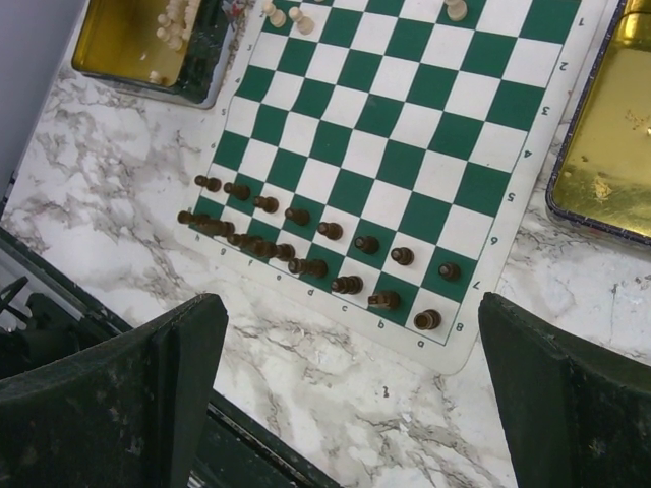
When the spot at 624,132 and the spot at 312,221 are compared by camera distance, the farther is the spot at 312,221.
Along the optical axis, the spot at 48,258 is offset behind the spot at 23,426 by fifty-three centimetres.
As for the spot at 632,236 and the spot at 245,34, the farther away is the spot at 245,34.
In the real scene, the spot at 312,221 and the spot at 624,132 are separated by twenty-six centimetres, point to point.
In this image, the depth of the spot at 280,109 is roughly forty-five centimetres.
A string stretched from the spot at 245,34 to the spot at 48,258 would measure thirty-eight centimetres.
